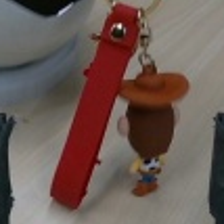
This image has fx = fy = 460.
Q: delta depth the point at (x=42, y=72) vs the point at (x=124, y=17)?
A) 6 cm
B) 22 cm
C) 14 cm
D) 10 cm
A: D
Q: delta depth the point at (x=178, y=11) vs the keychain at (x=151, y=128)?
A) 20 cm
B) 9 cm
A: A
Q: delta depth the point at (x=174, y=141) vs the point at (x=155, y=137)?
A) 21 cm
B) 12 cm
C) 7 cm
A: C
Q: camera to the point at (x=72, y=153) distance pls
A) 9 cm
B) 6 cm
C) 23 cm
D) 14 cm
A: C
